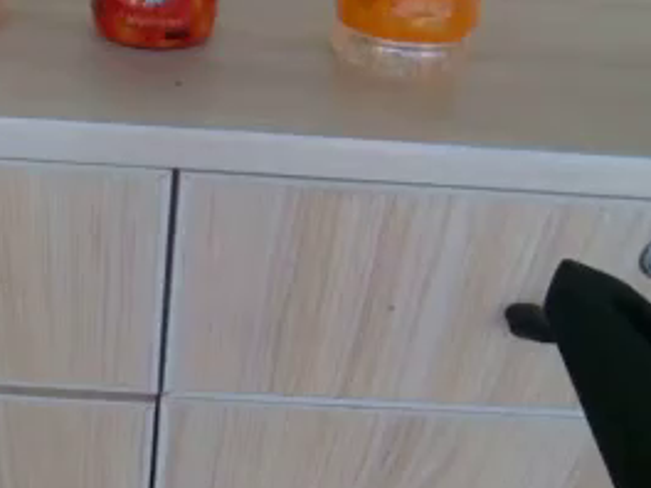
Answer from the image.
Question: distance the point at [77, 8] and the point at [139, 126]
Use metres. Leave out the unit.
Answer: 0.128

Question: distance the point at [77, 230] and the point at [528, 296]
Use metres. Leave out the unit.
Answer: 0.190

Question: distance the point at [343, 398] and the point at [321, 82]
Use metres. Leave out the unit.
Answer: 0.145

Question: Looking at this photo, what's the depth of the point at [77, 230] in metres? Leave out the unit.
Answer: 0.306

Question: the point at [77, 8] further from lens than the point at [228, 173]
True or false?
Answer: true

